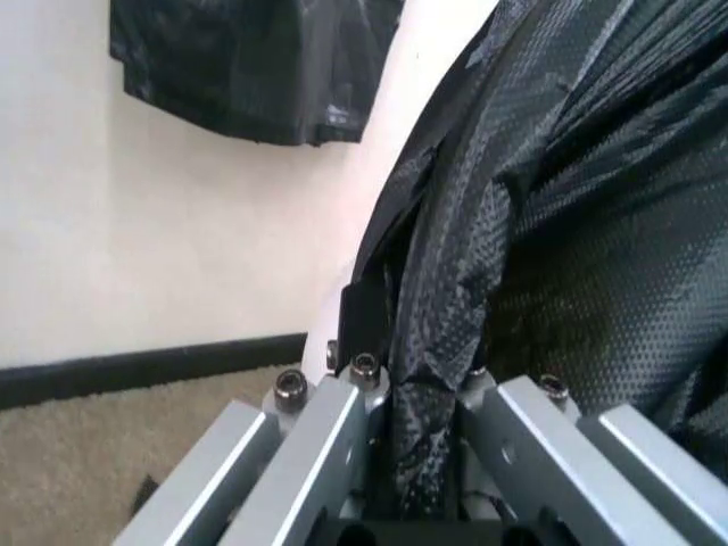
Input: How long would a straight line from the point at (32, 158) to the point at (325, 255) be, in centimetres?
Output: 35.7
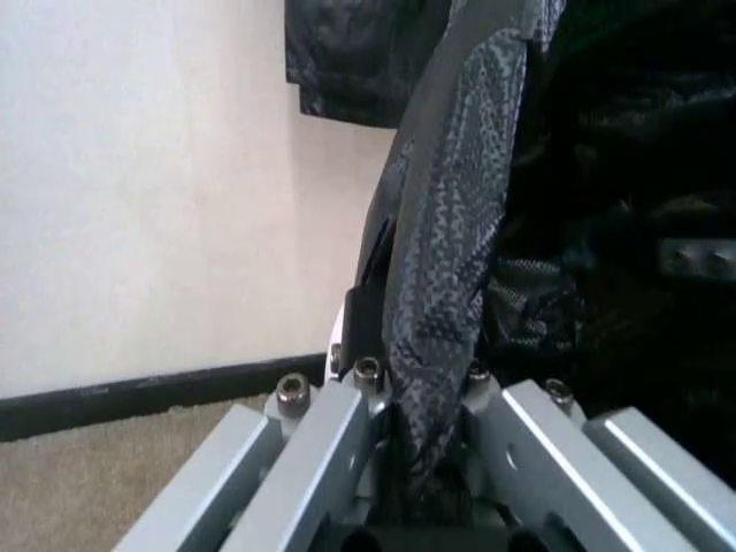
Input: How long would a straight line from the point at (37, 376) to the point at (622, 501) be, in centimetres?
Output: 59.3
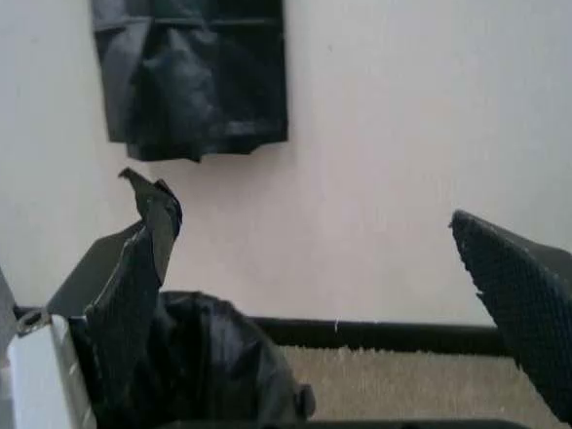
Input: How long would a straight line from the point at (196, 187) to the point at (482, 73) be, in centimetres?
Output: 47.8
